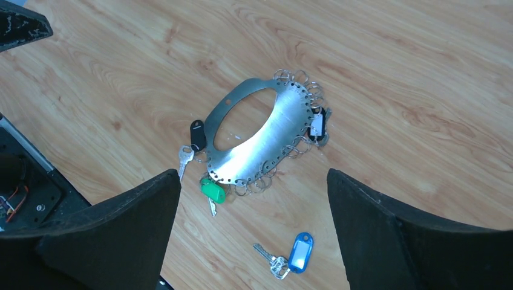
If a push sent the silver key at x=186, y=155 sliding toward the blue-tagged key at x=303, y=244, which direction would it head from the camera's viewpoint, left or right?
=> Right
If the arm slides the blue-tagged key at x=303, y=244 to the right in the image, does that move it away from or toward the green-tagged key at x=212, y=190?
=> Away from
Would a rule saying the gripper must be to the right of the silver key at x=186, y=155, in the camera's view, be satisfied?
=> Yes
